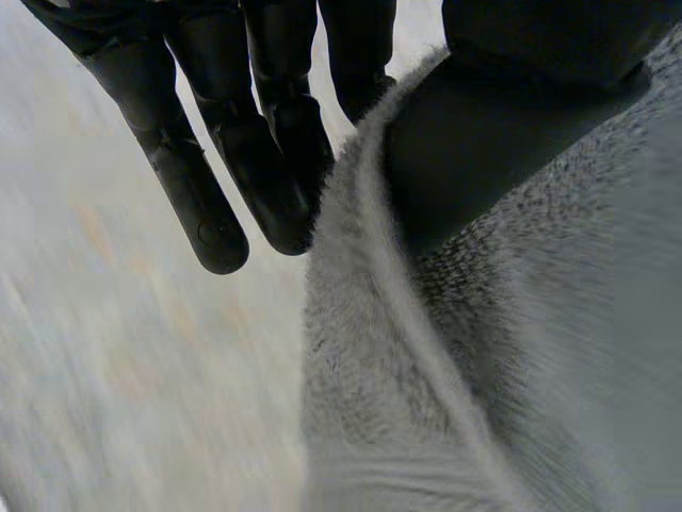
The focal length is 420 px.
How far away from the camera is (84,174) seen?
1.660ft

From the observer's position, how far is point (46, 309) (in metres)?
0.497

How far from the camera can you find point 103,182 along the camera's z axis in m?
0.510

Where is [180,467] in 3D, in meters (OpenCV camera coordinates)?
(-0.197, 0.254, 0.506)

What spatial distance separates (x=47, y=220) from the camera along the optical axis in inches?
19.65

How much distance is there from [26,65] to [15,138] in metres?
0.088

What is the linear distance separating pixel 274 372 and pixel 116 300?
213 millimetres

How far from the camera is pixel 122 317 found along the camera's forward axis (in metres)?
0.507

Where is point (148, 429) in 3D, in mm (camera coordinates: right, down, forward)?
(-235, 207, 505)

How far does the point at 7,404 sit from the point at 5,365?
4.6 centimetres

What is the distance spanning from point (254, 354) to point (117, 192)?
0.861ft

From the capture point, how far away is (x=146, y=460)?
50.2cm

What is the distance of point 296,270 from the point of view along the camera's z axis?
54.0cm

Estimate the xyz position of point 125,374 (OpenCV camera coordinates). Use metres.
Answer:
(-0.264, 0.140, 0.505)

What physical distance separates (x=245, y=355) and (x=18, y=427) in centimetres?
27.1

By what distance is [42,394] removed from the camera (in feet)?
1.615

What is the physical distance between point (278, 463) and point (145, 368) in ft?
0.665

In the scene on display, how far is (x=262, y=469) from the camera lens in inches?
20.42
